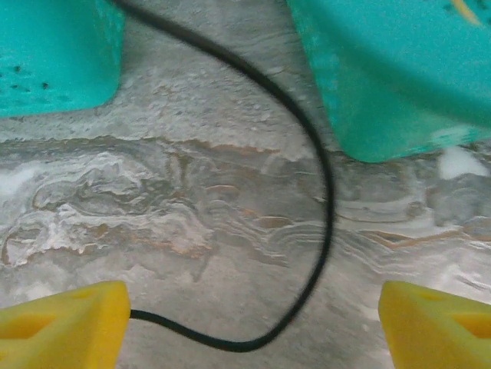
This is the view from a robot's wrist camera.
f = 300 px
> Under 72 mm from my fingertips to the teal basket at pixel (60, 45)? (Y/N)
N
